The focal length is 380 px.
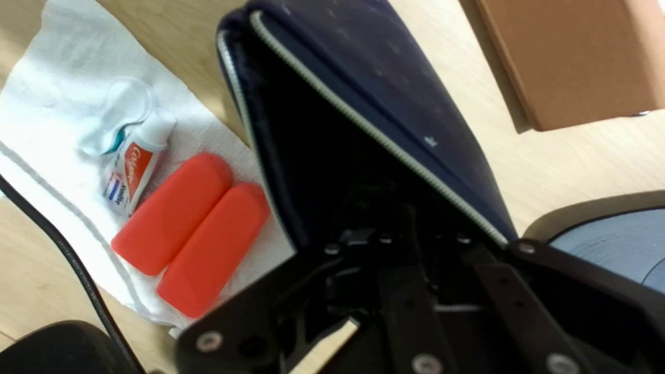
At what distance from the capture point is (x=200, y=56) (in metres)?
0.250

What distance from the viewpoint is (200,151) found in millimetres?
268

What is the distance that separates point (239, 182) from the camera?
10.66 inches

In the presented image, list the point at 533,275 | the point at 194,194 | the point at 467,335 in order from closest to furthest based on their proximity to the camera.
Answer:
the point at 467,335, the point at 533,275, the point at 194,194

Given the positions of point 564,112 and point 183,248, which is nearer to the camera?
point 564,112

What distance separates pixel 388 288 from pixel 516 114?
0.599 feet

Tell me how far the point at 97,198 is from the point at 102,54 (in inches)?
4.23

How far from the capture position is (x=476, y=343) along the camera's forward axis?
8.6 centimetres

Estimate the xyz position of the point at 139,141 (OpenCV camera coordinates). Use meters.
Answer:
(-0.128, -0.031, 0.250)

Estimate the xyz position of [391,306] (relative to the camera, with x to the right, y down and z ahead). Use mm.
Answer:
(13, 28, 89)

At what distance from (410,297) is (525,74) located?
0.158 metres

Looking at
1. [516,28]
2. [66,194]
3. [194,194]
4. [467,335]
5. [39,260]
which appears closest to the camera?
[467,335]

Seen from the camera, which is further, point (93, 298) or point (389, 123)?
point (93, 298)

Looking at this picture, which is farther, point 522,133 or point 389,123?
point 522,133

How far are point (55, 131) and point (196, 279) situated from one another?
0.489ft

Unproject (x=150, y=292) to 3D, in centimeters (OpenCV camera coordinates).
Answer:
(-14.6, 8.3, 30.3)

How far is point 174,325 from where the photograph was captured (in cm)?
30.3

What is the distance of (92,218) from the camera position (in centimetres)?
29.9

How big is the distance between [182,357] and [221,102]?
0.674 feet

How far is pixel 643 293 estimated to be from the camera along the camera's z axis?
0.330ft

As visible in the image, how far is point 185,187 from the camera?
261mm

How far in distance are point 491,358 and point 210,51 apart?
0.780 feet

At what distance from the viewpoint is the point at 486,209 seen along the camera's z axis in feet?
0.399
